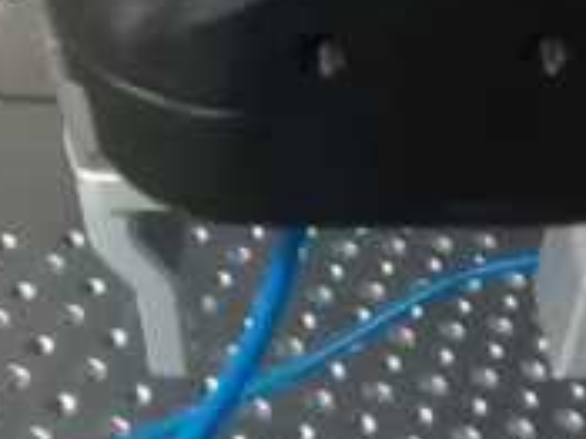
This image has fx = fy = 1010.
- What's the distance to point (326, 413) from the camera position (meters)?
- 0.277 meters.
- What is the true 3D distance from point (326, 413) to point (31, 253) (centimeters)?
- 9.4 centimeters.
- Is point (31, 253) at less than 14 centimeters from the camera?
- No.
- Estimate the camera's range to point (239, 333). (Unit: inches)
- 11.4 inches.
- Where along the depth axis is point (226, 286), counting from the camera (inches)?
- 11.9 inches.
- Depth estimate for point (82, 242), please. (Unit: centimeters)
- 29.8 centimeters.
